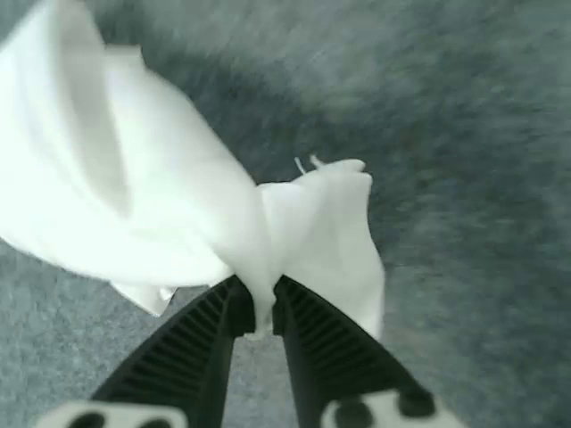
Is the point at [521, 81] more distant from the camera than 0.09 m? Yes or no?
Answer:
yes
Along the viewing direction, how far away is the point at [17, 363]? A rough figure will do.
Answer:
0.24 m
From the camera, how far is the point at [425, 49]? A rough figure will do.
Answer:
0.20 m
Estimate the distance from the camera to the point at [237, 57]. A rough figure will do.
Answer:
0.21 m
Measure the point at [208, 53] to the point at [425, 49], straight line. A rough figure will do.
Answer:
0.11 m
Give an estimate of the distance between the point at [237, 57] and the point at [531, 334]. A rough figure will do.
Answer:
0.21 m
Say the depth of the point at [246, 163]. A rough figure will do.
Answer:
0.22 m
